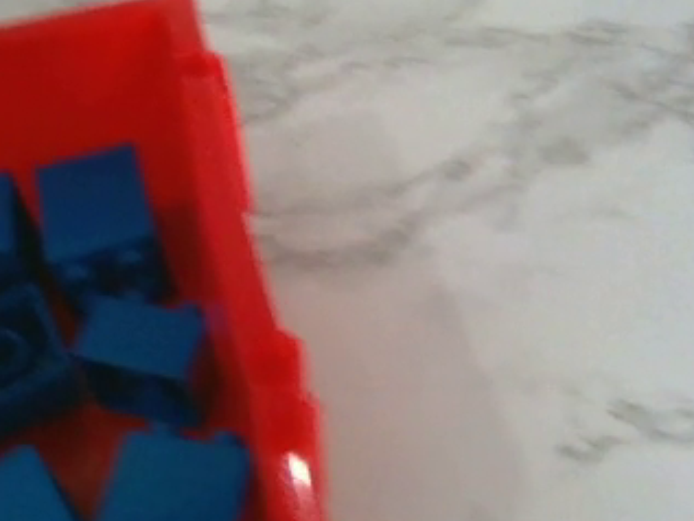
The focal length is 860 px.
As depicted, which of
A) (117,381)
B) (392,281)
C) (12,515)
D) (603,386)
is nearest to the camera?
(12,515)

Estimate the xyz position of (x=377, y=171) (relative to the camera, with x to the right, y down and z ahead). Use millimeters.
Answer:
(10, -31, 298)

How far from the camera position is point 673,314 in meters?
0.26

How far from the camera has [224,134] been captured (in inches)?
7.98

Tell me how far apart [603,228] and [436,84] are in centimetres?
8.5

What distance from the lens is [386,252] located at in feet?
0.91

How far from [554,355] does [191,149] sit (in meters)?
0.12

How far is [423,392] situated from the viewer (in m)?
0.25

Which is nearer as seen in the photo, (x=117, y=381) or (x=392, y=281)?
(x=117, y=381)

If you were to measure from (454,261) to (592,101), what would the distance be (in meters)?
0.09

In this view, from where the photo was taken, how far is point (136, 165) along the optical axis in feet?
0.84

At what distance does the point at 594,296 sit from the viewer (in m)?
0.27

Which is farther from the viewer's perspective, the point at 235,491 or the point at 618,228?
the point at 618,228

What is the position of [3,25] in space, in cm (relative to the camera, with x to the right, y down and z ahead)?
(-9.3, -6.4, 22.8)

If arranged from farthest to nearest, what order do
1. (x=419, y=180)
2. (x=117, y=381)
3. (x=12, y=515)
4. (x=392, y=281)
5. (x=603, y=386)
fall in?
1. (x=419, y=180)
2. (x=392, y=281)
3. (x=603, y=386)
4. (x=117, y=381)
5. (x=12, y=515)

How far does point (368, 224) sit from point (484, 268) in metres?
0.04

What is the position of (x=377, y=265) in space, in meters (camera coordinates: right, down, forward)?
(0.010, 0.002, 0.275)

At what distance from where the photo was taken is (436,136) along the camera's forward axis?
307 mm

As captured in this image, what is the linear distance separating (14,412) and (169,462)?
5.4 cm

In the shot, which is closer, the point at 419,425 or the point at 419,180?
the point at 419,425

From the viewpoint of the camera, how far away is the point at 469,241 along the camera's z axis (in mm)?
279

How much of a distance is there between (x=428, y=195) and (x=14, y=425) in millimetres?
147

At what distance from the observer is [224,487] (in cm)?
19.9
